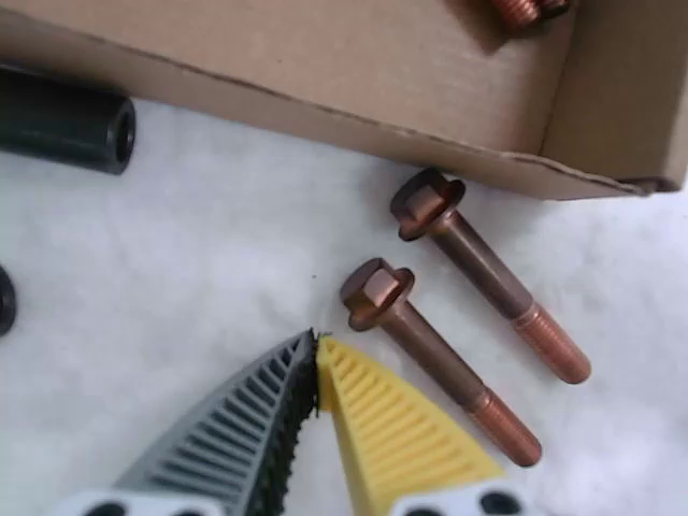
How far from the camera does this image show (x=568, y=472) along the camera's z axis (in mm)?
144

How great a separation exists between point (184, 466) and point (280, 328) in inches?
2.04

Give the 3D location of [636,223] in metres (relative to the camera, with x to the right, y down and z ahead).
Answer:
(0.088, -0.011, 0.146)

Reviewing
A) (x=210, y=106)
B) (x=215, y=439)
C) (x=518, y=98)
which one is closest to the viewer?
(x=215, y=439)

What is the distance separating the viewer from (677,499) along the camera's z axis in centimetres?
15.1

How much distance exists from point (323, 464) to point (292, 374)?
1.49 inches

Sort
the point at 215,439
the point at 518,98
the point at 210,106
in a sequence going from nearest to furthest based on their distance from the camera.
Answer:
the point at 215,439
the point at 210,106
the point at 518,98

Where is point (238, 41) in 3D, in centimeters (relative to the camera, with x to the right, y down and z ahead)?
(-2.7, -5.6, 12.4)

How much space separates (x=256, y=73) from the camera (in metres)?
0.125

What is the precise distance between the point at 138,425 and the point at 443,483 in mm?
82

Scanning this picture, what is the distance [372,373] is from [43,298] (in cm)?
8.2

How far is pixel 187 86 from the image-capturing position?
0.316ft

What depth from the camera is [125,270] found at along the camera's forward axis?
0.122m

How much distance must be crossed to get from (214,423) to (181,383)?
0.123ft

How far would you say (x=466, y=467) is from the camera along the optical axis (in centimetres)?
8.2

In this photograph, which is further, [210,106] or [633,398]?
[633,398]

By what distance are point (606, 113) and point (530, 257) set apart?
0.043m

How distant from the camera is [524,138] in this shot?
0.451 ft

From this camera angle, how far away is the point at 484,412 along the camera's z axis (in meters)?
0.128

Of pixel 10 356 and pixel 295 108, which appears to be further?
pixel 10 356

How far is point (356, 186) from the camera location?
0.132m

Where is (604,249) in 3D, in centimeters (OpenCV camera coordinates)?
(7.7, -0.3, 14.4)

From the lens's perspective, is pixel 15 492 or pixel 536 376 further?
pixel 536 376
